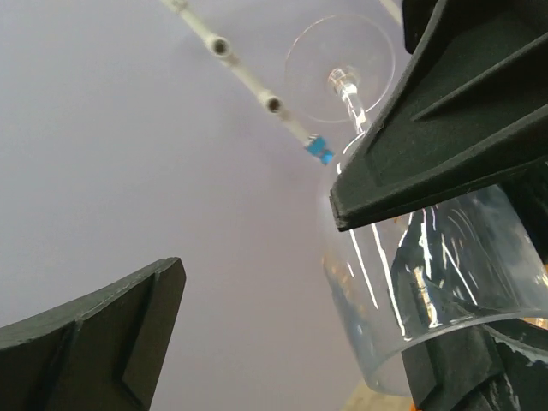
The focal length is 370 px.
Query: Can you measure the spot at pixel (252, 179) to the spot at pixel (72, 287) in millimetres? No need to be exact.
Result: 410 millimetres.
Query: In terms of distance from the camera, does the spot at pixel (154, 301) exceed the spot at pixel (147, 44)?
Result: No.
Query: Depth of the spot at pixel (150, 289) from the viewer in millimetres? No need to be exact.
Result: 122 millimetres.
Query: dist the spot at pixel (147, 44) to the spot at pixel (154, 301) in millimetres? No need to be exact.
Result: 778 millimetres.
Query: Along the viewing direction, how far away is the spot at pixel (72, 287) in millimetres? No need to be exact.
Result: 724 millimetres.
